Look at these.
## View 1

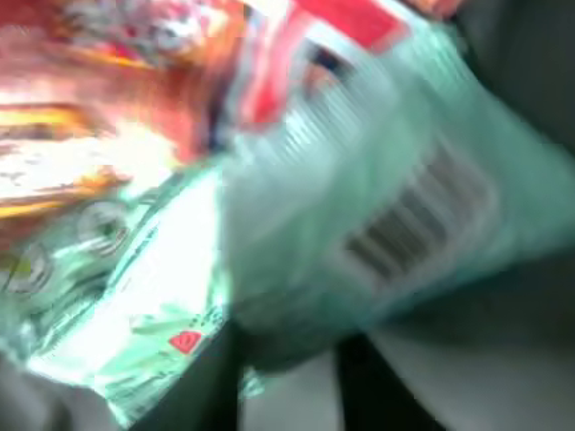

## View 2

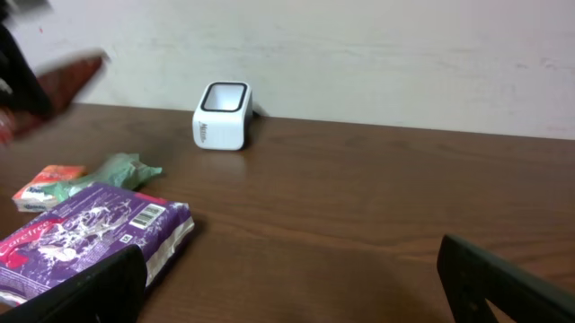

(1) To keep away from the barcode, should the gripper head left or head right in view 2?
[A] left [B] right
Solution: B
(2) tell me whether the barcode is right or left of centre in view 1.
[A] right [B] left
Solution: A
